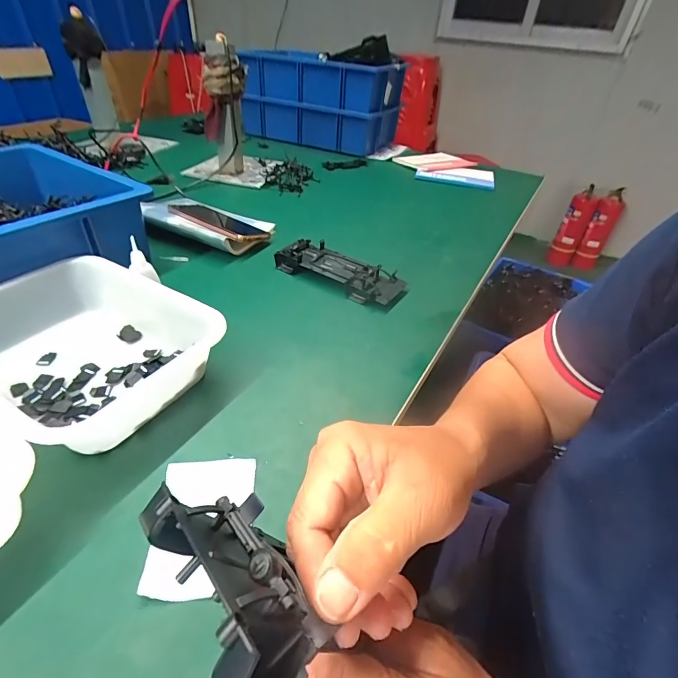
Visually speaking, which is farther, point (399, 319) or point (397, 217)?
point (397, 217)

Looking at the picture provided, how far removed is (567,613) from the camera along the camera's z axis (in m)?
0.23

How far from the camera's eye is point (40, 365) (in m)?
0.40

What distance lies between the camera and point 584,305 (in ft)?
0.92

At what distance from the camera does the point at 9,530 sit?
27.3 cm

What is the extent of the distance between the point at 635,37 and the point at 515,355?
2.46 metres

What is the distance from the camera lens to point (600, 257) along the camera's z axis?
2292 millimetres

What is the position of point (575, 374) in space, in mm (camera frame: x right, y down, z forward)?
(170, 26, 277)

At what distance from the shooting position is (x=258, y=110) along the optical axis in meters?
1.14

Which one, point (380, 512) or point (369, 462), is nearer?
point (380, 512)

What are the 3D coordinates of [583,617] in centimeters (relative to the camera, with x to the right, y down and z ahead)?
(13.9, 15.9, 21.9)

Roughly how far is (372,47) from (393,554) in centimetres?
121.0

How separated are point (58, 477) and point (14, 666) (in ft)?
0.40

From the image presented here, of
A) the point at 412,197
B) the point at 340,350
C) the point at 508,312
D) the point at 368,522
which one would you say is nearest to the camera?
the point at 368,522

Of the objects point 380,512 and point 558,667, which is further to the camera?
point 558,667

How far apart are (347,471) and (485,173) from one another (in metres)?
1.06

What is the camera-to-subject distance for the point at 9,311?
1.355 ft

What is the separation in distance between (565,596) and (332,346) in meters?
0.31

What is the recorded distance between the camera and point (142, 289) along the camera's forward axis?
0.44 meters

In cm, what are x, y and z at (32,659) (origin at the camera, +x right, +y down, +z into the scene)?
(-17.5, 18.3, 21.9)

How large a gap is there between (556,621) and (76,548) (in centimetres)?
33.6

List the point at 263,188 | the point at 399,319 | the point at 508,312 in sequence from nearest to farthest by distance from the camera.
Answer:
the point at 399,319 → the point at 263,188 → the point at 508,312

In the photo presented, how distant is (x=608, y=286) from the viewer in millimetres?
263
